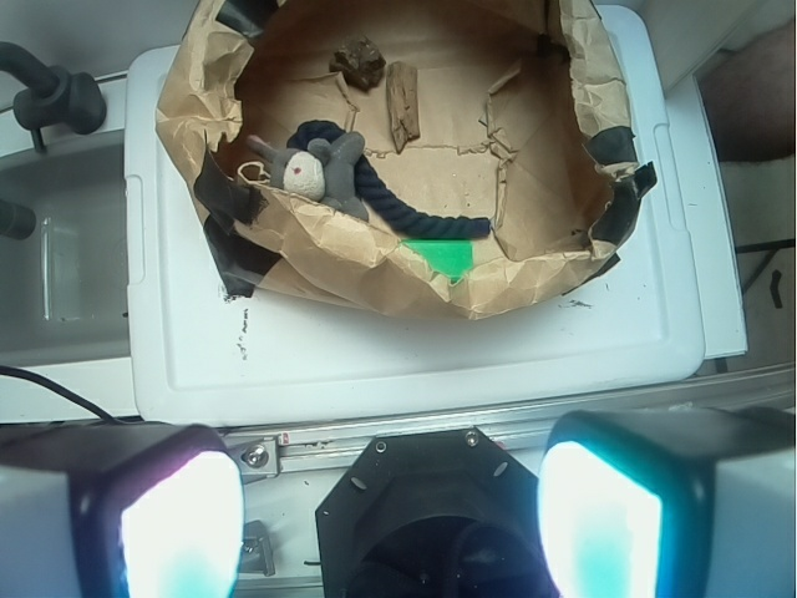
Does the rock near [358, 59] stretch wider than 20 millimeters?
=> yes
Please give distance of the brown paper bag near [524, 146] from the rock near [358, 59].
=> 136 millimeters
